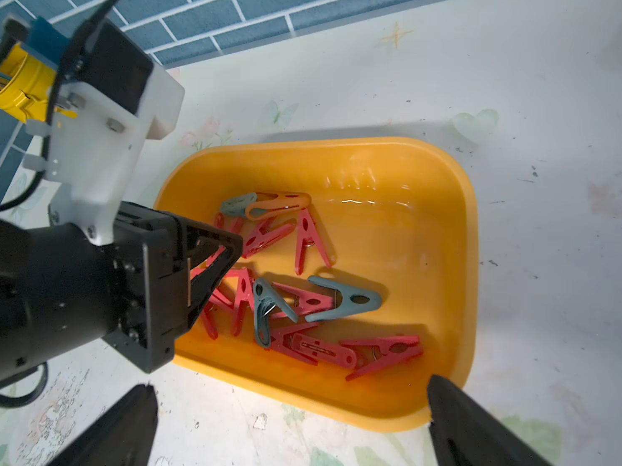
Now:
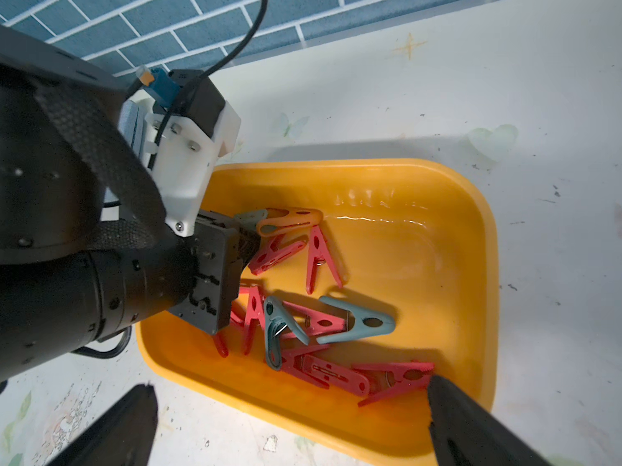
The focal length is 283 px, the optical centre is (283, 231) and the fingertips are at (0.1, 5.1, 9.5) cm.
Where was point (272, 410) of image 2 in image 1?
[264, 383]
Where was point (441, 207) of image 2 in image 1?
[425, 187]
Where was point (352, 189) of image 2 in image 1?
[339, 172]
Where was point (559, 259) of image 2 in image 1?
[536, 235]
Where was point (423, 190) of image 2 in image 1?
[408, 171]
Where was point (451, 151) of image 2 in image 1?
[436, 135]
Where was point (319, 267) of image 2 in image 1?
[308, 249]
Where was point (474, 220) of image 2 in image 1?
[457, 199]
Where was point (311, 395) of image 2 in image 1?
[301, 371]
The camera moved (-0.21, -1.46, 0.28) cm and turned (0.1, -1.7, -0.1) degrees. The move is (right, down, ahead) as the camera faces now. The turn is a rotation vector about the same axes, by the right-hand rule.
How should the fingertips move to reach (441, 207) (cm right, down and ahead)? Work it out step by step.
Match in image 1: (425, 187)
Lens distortion: small
With the camera's turn undone = (425, 187) rotated by (-0.1, 1.7, 0.1) degrees = (436, 187)
Disparity in y = 187 - 207 = -20 px
Pixels from centre = 187 - 231 = -44 px
Depth = (focal length * move down - pixels from centre * move ahead) / disparity = (283 * (-1.46) - (-44) * 0.28) / (-20) = (-413.18 - (-12.32)) / (-20) = -400.86 / (-20) = 20.0 cm
Right of the camera = (x - centre x) * depth / focal length = (441 - 283) * 20.0 / 283 = 11.2 cm
Down from the camera = (y - centre y) * depth / focal length = (207 - 231) * 20.0 / 283 = -1.7 cm
Offset = (right, down, depth) - fingertips = (11.2, -1.7, 20.0) - (0.1, 5.1, 9.5) = (11.1, -6.8, 10.5) cm
Would closing now pinch that exact spot? no
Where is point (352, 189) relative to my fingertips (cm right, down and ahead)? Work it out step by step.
Match in image 1: (339, 172)
Lens distortion: small
With the camera's turn undone = (339, 172) rotated by (-0.1, 1.7, 0.1) degrees = (348, 172)
Disparity in y = 172 - 189 = -17 px
Pixels from centre = 172 - 231 = -59 px
Depth = (focal length * move down - pixels from centre * move ahead) / disparity = (283 * (-1.46) - (-59) * 0.28) / (-17) = (-413.18 - (-16.52)) / (-17) = -396.66 / (-17) = 23.3 cm
Right of the camera ≈ 5.7 cm
Down from the camera ≈ -3.2 cm
Offset = (right, down, depth) - fingertips = (5.7, -3.2, 23.3) - (0.1, 5.1, 9.5) = (5.6, -8.3, 13.8) cm
Would closing now pinch that exact spot? no
